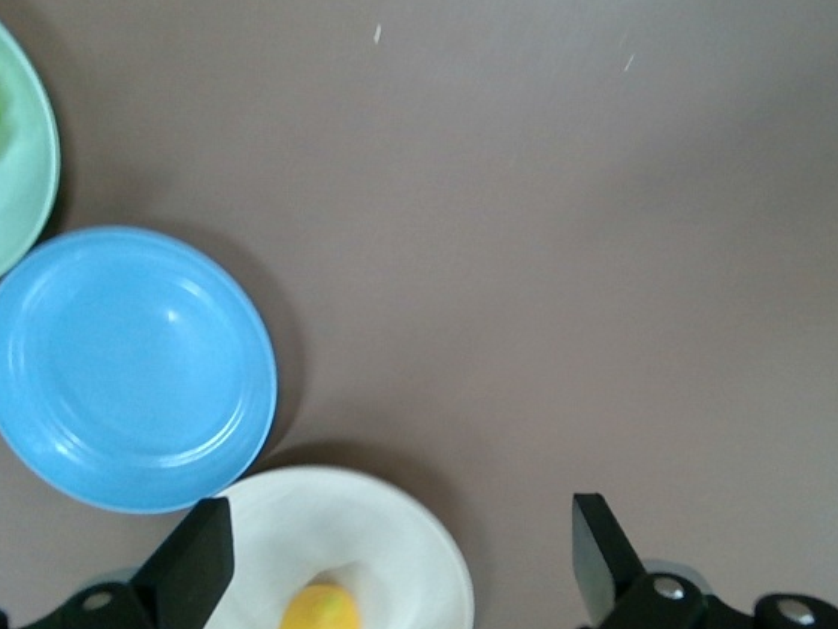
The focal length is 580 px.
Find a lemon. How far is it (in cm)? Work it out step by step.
Location: (318, 625)
Edge pixels: (283, 617), (359, 617)
Size in the image = 359 - 283 = 76 px
Real size ≈ 5.3 cm
Depth = focal length * real size / size in the image = 580 * 5.3 / 76 = 40.4 cm
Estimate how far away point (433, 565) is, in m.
0.411
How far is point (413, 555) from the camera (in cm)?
41.6
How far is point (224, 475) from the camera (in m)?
0.389
